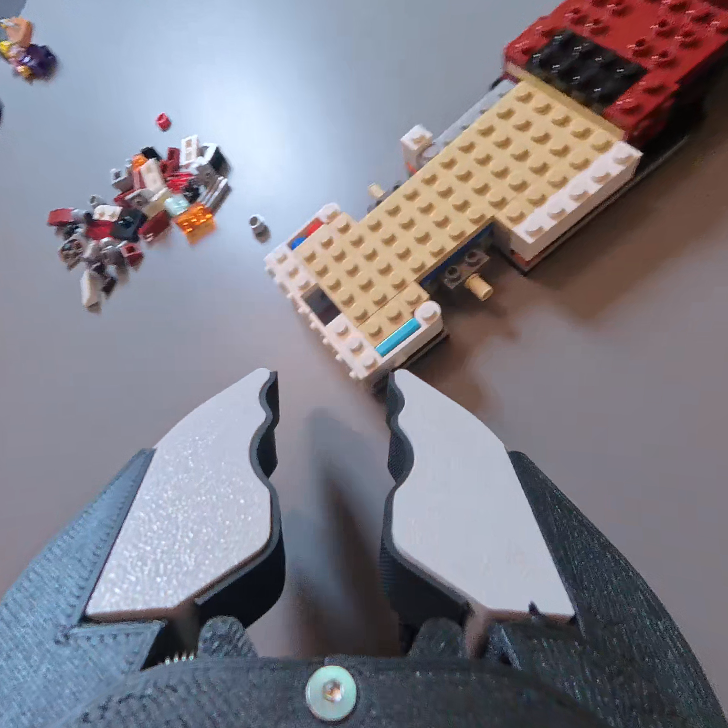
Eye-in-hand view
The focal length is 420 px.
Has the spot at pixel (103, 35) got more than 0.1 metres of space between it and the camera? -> yes
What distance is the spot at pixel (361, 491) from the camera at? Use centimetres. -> 14.3 centimetres
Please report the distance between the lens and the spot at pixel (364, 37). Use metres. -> 0.214 metres
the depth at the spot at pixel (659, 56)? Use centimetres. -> 14.0 centimetres
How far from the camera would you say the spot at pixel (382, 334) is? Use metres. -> 0.140 metres
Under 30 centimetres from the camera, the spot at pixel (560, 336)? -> yes
